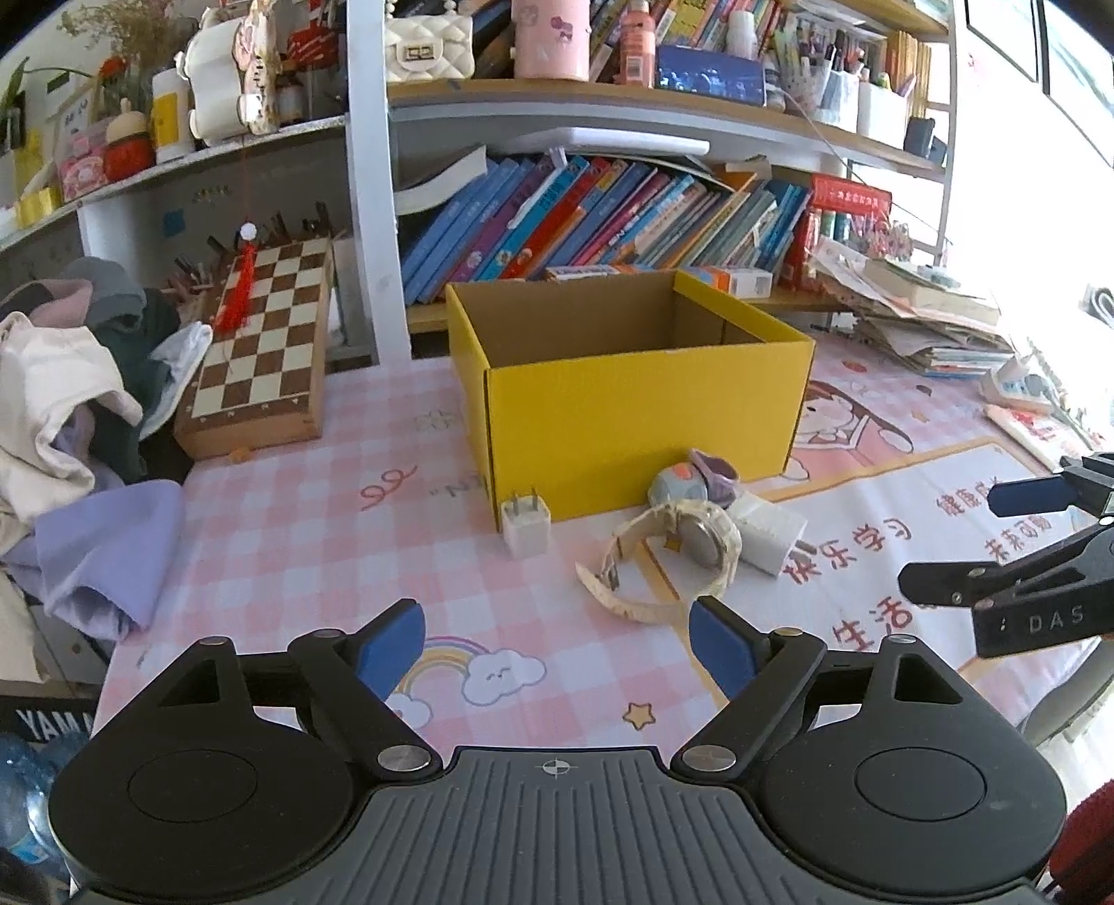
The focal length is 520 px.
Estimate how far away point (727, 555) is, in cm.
28.7
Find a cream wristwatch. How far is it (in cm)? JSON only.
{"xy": [675, 557], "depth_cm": 33.2}
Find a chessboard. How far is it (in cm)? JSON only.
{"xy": [261, 341], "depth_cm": 44.7}
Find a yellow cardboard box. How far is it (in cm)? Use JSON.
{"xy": [640, 425], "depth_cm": 33.0}
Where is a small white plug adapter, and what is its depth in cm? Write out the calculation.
Location: (526, 525)
Edges: (520, 495), (532, 556)
Apparent span = √((532 − 520)² + (556 − 495)²) = 62 px
Actual span ≈ 3.9 cm
Depth = focal length × actual span ÷ apparent span = 520 × 3.9 ÷ 62 = 32.7 cm
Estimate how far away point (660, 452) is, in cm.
35.0
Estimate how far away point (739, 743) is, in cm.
6.2
